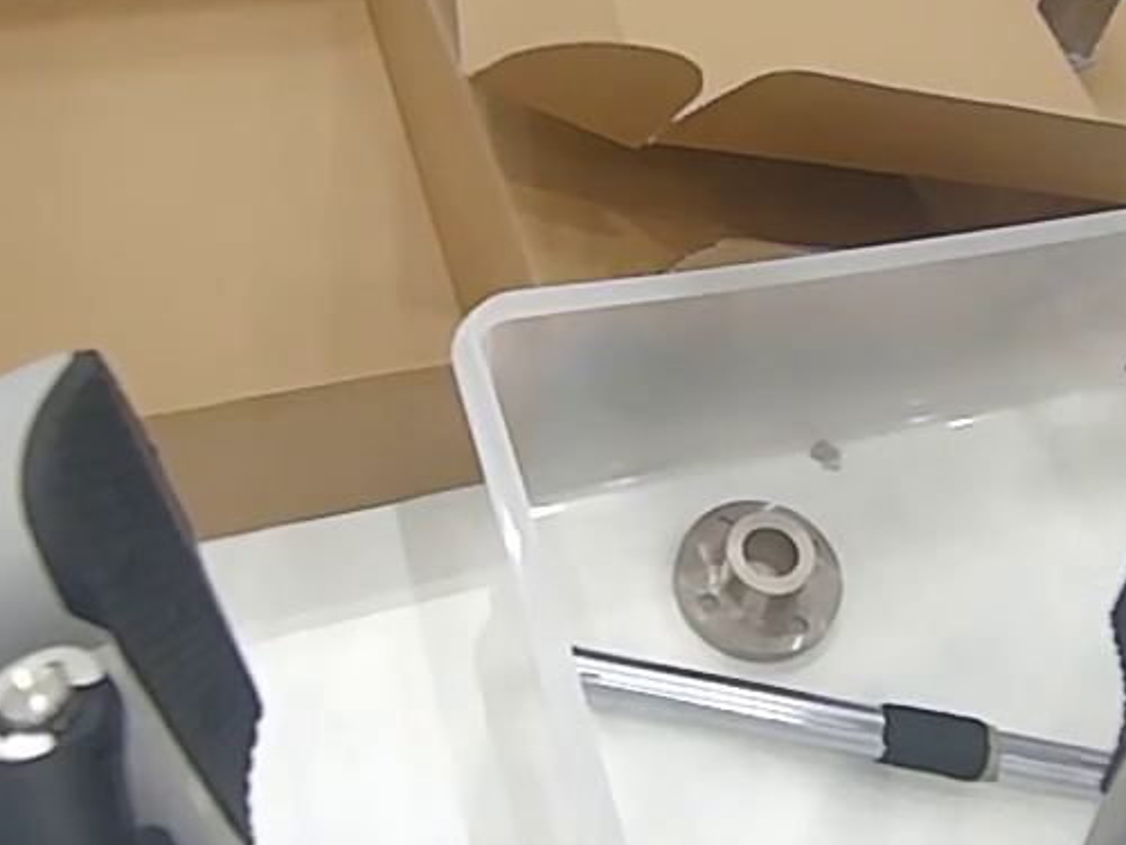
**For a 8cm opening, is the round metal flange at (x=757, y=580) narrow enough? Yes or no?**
Yes

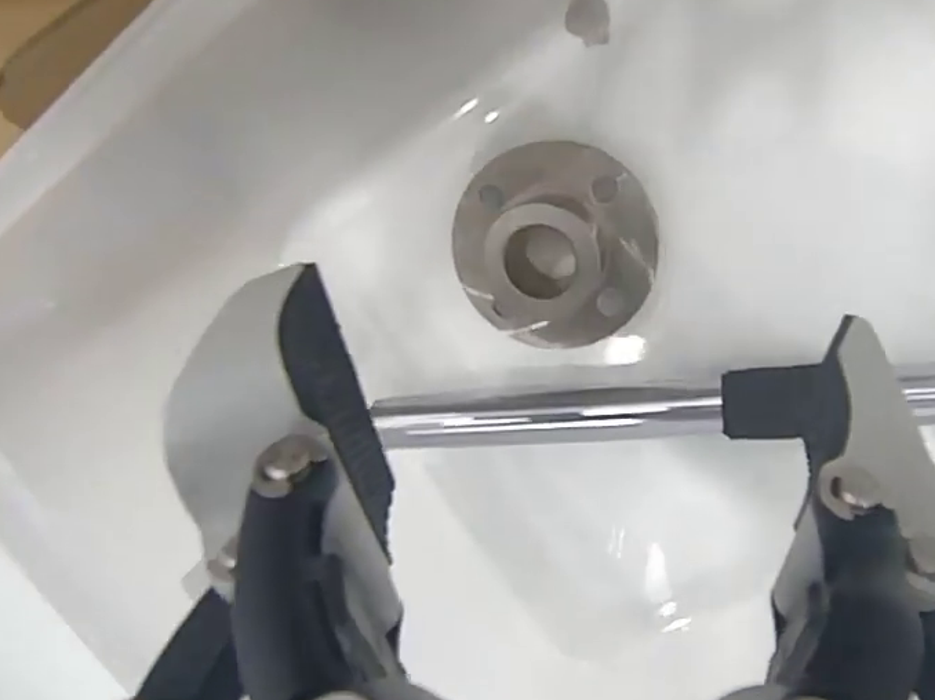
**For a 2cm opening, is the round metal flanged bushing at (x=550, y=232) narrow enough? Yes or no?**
No

